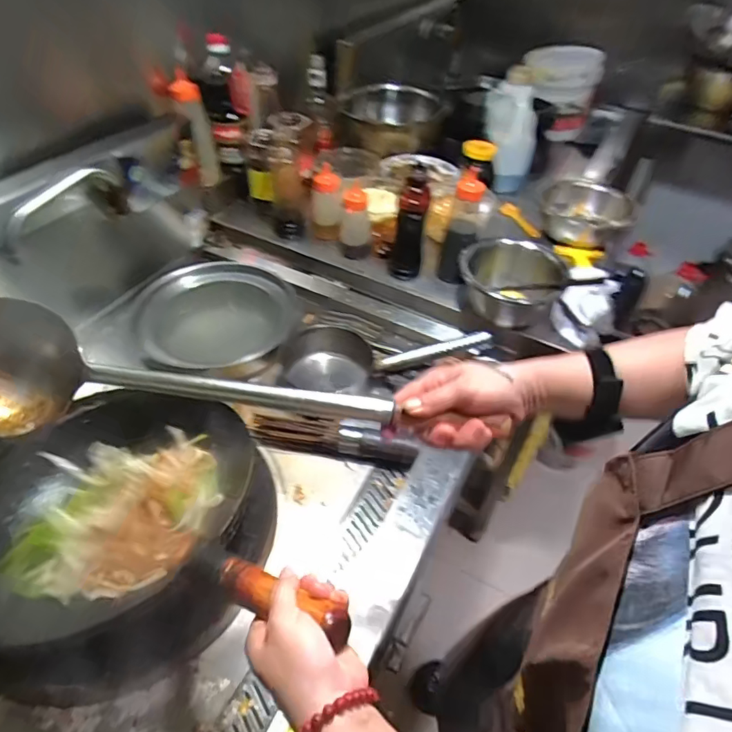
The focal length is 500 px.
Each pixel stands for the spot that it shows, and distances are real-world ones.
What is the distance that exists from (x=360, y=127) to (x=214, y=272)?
462 millimetres

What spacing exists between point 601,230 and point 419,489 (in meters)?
0.69

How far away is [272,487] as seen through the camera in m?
0.76

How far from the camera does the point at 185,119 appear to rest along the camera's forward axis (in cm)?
94.1

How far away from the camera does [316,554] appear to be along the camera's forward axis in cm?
71.5

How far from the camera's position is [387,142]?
1.13 m

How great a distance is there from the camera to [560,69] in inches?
55.27

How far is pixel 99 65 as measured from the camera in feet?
3.62

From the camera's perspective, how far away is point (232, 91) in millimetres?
976

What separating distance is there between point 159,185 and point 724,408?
1.02 meters

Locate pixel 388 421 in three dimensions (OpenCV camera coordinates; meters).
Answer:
(0.021, 0.053, 0.472)

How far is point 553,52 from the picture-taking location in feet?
4.74

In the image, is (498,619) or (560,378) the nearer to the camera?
(560,378)

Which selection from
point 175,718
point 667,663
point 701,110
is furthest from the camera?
point 701,110

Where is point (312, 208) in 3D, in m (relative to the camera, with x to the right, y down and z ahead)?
(-0.108, -0.318, 1.008)

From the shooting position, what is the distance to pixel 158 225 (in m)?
1.10

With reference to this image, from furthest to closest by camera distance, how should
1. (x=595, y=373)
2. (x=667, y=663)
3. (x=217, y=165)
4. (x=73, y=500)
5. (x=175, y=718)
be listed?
(x=217, y=165) → (x=73, y=500) → (x=175, y=718) → (x=595, y=373) → (x=667, y=663)

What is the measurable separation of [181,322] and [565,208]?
0.87 m

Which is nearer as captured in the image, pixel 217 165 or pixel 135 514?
pixel 135 514

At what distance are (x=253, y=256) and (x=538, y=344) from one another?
620 millimetres

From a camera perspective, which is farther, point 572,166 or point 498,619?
point 572,166

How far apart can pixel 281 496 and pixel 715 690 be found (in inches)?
24.53

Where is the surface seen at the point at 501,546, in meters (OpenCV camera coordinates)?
(0.386, 0.517, 1.423)
